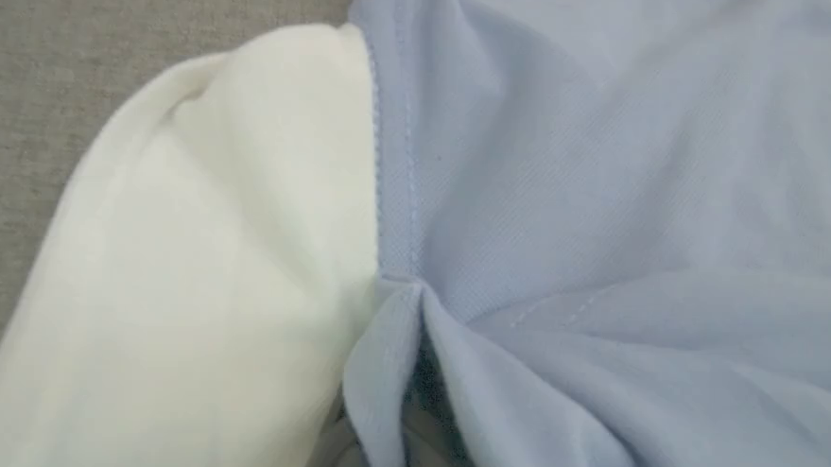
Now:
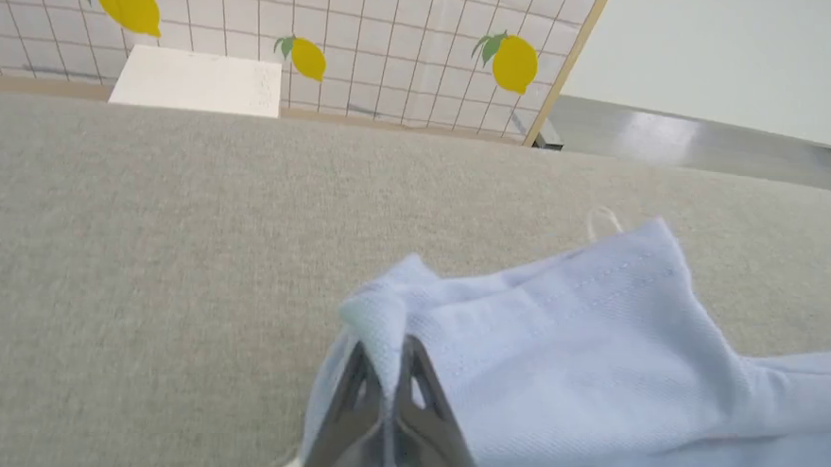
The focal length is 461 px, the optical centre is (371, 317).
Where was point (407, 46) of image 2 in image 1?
out of view
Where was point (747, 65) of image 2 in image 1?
out of view
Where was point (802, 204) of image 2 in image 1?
out of view
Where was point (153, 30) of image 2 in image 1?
out of view
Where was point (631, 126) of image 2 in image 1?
out of view
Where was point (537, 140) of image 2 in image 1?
out of view
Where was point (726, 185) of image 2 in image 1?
out of view
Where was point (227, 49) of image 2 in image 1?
out of view
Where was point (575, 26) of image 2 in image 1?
out of view
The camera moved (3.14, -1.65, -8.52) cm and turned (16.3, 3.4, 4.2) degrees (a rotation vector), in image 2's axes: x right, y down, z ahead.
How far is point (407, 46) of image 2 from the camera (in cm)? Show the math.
In image 1: out of view, so can't triangulate
Estimated depth ≈ 72.2 cm
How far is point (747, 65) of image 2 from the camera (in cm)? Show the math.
In image 1: out of view, so can't triangulate
Estimated depth ≈ 96.6 cm
